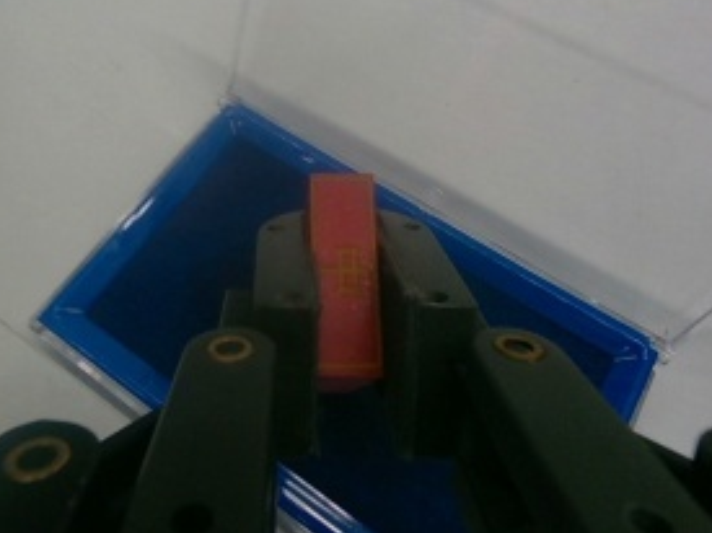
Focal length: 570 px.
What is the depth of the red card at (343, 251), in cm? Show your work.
True size ≈ 3.6 cm
Edge pixels: (338, 175), (354, 387)
Size in pixels = √((354 − 338)² + (387 − 175)²) = 213 px
Distance = focal length × true size ÷ size in pixels = 570 × 3.6 ÷ 213 = 9.6 cm
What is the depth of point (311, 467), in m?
0.128
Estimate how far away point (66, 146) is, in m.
0.183
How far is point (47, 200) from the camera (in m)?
0.174
